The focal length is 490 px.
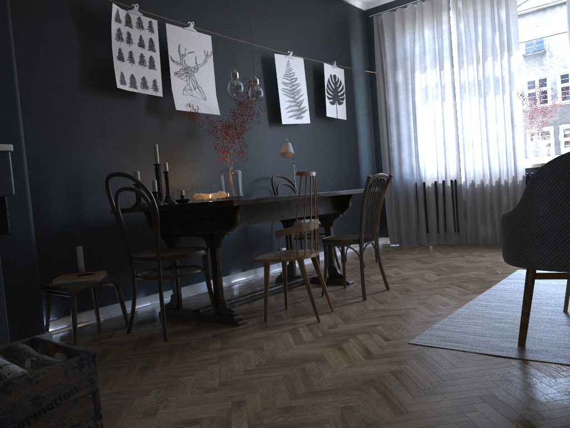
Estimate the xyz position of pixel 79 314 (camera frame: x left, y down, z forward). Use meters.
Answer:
(1.31, 0.59, 3.15)

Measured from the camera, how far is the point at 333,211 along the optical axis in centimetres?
370

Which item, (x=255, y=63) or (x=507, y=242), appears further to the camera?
(x=255, y=63)

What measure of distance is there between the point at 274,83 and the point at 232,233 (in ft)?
5.12

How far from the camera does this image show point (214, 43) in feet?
13.7

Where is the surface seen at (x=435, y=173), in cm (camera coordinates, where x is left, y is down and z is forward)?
(-173, -56, 569)

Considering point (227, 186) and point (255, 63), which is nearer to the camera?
point (227, 186)

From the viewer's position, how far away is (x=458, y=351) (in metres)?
2.11

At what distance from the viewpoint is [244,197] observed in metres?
4.41

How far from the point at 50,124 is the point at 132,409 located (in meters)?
2.03

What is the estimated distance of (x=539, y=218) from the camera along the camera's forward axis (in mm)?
1895

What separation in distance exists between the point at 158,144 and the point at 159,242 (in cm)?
129

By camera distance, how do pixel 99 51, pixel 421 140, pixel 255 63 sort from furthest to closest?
1. pixel 421 140
2. pixel 255 63
3. pixel 99 51

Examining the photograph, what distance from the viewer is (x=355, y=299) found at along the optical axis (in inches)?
129

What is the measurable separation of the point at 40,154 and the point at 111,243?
733 millimetres

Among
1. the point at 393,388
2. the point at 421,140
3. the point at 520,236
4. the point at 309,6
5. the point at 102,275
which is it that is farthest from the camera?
the point at 421,140

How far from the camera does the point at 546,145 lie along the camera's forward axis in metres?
5.26

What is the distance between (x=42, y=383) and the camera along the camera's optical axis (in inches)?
50.8

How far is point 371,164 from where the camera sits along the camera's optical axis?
6.24m

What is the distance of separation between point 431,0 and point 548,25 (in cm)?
124

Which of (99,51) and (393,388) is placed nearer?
(393,388)

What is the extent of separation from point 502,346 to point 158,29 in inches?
125

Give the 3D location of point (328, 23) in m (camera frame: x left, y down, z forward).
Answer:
(-0.49, -2.23, 5.55)
